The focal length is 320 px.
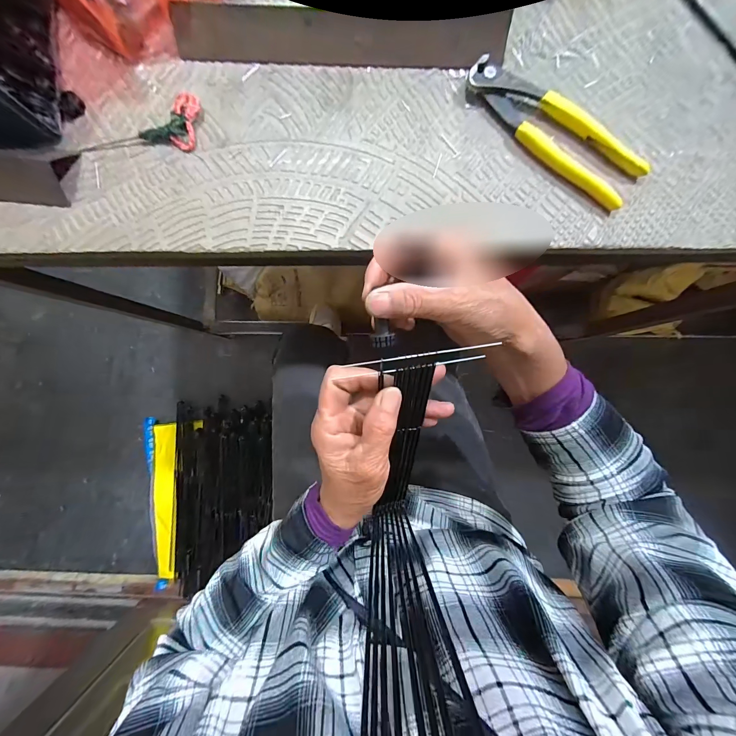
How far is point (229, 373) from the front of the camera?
1085mm

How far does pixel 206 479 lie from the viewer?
1012 mm

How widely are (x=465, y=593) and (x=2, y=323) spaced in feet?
5.818

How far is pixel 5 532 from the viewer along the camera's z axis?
1163mm

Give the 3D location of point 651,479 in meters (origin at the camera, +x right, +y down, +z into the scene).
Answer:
(0.225, 0.089, 0.255)

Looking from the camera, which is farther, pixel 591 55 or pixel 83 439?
pixel 83 439

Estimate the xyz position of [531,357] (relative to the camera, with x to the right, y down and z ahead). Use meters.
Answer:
(0.112, -0.007, 0.221)

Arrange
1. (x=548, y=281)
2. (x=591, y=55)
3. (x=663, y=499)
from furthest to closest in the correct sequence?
(x=548, y=281) → (x=591, y=55) → (x=663, y=499)

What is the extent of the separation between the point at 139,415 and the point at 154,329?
303 millimetres

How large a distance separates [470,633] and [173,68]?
50.6 centimetres

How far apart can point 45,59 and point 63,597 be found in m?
1.561

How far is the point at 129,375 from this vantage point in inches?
42.95

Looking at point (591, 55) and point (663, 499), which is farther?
point (591, 55)

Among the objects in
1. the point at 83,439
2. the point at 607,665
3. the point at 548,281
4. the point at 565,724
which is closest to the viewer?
the point at 565,724

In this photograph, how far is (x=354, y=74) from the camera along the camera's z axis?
0.941 feet

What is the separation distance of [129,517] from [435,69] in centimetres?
143.5

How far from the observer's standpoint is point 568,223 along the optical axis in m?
0.275

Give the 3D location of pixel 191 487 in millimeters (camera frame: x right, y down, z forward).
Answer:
(-578, 391, 1053)

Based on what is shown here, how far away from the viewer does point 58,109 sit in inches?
11.37

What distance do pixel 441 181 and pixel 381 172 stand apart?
53 mm

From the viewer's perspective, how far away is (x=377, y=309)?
0.626 feet

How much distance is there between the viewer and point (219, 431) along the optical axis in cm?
101.3
